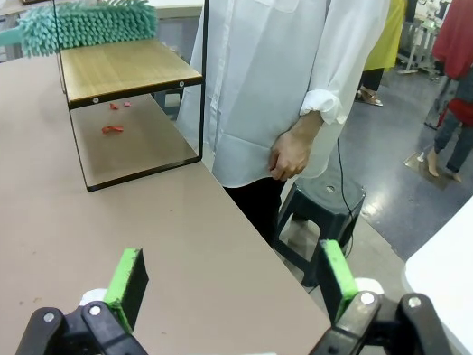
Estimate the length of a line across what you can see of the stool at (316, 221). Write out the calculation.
Real size ≈ 44.4 cm
Endpoints: (295, 264), (340, 174)
Size in pixels = √((340 − 295)² + (264 − 174)²) = 101 px
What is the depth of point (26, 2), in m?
1.845
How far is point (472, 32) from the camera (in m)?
1.413
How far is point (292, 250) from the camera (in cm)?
137.0
